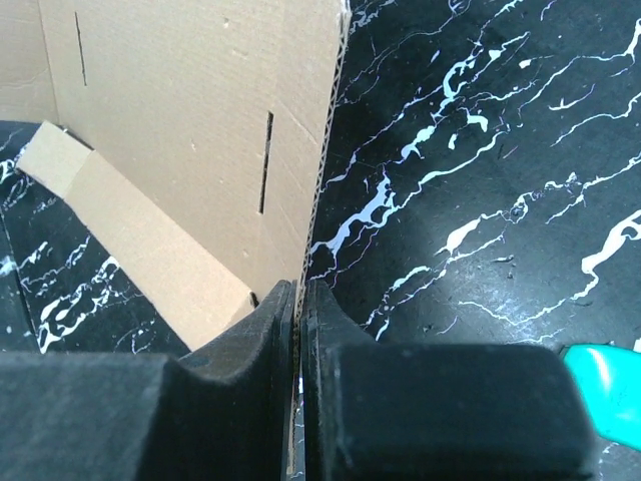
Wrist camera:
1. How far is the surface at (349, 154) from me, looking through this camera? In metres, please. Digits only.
0.285
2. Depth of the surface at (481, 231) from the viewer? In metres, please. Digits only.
0.240
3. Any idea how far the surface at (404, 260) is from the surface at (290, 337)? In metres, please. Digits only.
0.151
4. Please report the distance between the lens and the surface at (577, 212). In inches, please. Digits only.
8.8
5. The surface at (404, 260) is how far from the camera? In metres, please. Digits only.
0.253
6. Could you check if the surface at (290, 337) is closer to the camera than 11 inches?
yes
